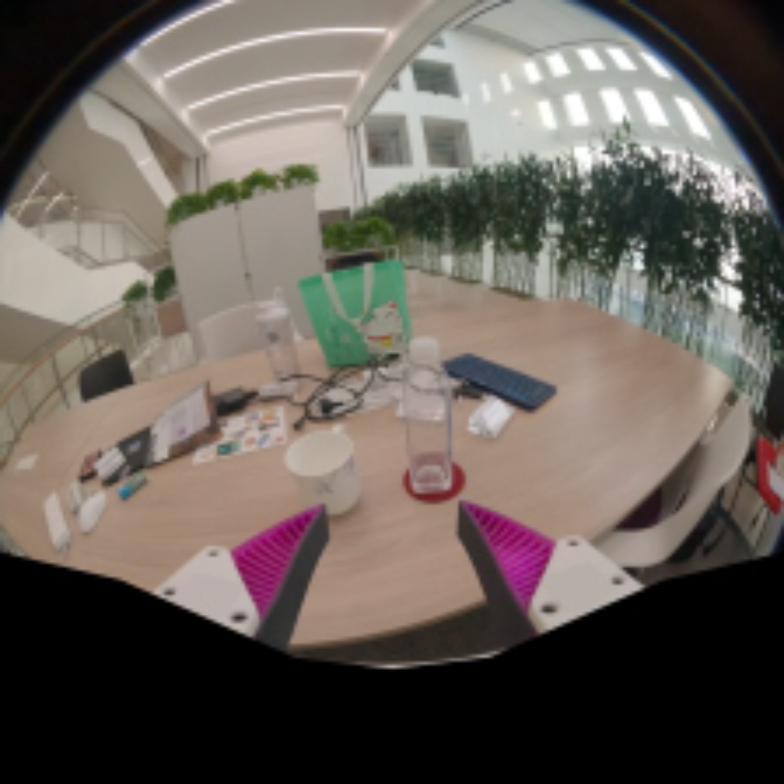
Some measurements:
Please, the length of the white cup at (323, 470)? I make the white cup at (323, 470) about 10.5 centimetres.
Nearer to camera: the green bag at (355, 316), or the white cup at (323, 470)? The white cup is closer.
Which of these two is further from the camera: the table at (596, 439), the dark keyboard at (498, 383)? The dark keyboard is the more distant one.
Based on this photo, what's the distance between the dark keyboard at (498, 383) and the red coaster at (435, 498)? Looks like 34.2 centimetres.
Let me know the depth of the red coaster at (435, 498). The red coaster at (435, 498) sits about 40.1 centimetres away.
